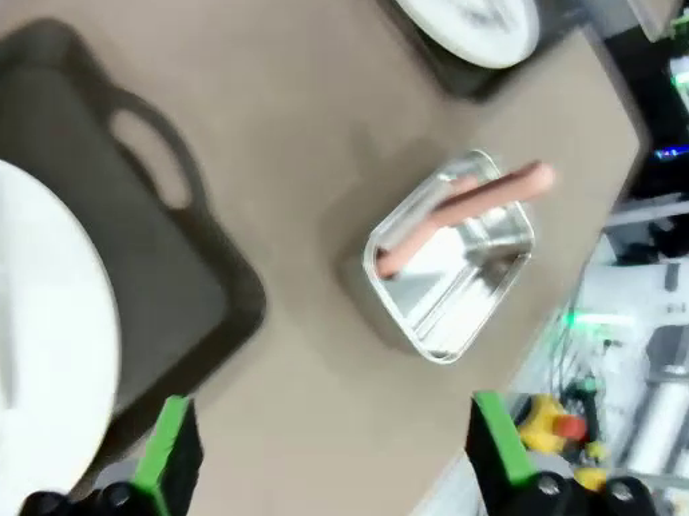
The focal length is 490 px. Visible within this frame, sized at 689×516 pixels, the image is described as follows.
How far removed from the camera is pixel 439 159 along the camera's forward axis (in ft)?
1.567

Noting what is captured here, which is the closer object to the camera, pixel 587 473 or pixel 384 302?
pixel 384 302

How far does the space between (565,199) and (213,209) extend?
0.454 metres

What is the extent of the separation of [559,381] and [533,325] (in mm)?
325

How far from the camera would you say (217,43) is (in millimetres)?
369

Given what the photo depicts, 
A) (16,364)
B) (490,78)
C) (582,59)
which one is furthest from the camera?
(582,59)

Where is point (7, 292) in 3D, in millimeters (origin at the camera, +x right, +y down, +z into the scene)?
(-213, 20, 256)

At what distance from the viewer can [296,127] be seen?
1.307 feet

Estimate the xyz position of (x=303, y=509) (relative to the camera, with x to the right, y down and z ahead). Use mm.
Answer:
(-33, 205, 360)

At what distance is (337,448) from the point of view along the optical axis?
0.384 meters

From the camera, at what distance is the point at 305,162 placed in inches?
15.69

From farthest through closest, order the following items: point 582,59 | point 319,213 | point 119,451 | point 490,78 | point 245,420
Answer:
point 582,59 → point 490,78 → point 319,213 → point 245,420 → point 119,451

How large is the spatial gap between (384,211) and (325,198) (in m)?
0.060

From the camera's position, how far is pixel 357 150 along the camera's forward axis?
16.83 inches

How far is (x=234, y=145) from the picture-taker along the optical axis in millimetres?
369

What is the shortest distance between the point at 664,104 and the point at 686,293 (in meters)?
1.065

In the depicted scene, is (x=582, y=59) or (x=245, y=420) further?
(x=582, y=59)

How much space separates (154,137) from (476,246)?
12.83 inches

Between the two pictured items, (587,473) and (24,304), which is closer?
(24,304)

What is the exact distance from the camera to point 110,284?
30.7 cm

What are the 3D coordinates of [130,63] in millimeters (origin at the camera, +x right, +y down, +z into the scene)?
(-164, -152, 331)

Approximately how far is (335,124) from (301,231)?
4.08 inches

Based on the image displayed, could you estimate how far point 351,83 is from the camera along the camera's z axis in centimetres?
43.3
